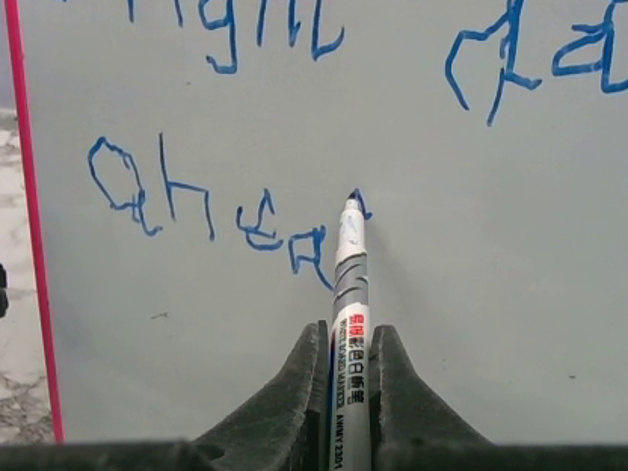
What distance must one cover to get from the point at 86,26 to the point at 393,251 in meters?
0.14

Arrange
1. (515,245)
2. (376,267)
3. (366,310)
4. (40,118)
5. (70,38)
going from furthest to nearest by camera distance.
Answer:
1. (40,118)
2. (70,38)
3. (376,267)
4. (515,245)
5. (366,310)

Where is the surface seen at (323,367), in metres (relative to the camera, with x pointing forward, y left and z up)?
(0.118, -0.002, -0.026)

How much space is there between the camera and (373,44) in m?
0.19

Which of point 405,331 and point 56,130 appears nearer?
point 405,331

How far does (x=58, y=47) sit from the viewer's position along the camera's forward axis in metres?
0.24

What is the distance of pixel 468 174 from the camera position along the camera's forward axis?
18.7cm

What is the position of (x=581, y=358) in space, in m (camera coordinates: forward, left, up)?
(0.189, -0.090, -0.041)

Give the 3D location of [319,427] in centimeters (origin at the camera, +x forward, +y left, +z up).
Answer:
(9.6, -0.1, -3.2)

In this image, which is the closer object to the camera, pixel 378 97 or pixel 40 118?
pixel 378 97

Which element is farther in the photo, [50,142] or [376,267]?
[50,142]

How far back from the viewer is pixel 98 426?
12.22 inches

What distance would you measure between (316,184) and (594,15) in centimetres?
10.3

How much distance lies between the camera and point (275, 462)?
2.76 inches

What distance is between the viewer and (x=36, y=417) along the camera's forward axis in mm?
450

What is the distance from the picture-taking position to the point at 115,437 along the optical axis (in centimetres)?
30.8

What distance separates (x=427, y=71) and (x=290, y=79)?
0.157 ft

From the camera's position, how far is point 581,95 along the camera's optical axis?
6.51 inches

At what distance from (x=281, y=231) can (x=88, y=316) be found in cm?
11.8

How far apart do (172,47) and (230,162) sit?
0.147 feet

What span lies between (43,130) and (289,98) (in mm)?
117

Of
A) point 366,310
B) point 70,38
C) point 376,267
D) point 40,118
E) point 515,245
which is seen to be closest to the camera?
point 366,310

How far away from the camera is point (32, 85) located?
0.838 feet
